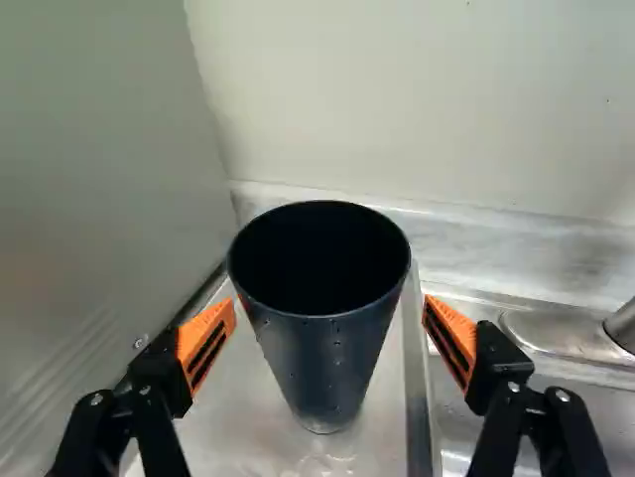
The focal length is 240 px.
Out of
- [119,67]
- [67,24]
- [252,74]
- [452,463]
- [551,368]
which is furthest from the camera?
[252,74]

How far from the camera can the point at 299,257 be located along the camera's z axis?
0.162 m

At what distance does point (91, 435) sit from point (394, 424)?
19.3cm

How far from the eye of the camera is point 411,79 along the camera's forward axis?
0.247 metres

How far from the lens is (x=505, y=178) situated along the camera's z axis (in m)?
0.280

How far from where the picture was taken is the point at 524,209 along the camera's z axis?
11.62 inches

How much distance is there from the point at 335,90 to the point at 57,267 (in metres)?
0.289

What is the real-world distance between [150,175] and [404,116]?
0.260 meters

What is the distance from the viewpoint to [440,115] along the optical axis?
26.0cm

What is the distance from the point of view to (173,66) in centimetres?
19.7

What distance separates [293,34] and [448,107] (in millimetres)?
183

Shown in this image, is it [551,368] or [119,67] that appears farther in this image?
[551,368]

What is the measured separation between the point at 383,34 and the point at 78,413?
0.349 metres

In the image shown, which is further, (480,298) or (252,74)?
(480,298)

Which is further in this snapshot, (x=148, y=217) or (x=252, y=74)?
(x=252, y=74)

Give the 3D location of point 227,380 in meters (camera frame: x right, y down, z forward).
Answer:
(-0.095, 0.127, 0.228)

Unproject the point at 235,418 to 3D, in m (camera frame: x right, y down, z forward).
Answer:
(-0.078, 0.146, 0.201)

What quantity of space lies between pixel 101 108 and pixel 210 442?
0.255 m

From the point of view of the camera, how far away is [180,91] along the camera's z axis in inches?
8.21

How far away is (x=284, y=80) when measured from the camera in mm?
276

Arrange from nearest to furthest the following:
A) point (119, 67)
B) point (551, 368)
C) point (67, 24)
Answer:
point (67, 24) < point (119, 67) < point (551, 368)

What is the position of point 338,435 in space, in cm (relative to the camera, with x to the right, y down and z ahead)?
(1.0, 15.0, 18.8)

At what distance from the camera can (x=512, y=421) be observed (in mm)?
89
